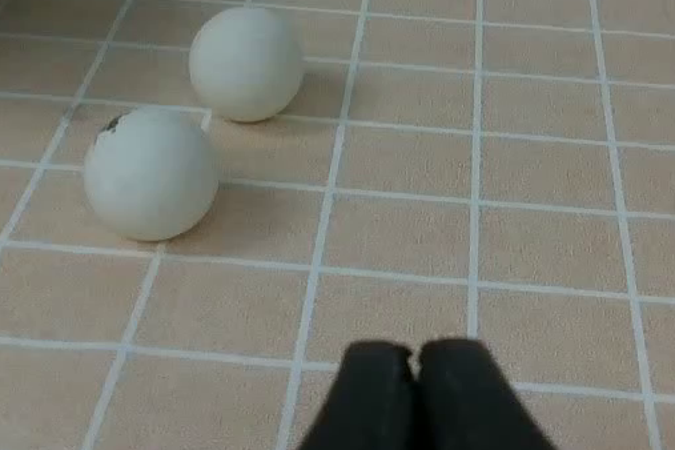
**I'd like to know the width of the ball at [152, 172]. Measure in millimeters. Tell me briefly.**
The width across the ball at [152, 172] works out to 39 mm.

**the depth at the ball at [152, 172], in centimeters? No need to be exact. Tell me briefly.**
Looking through the camera, the ball at [152, 172] is about 35 cm away.

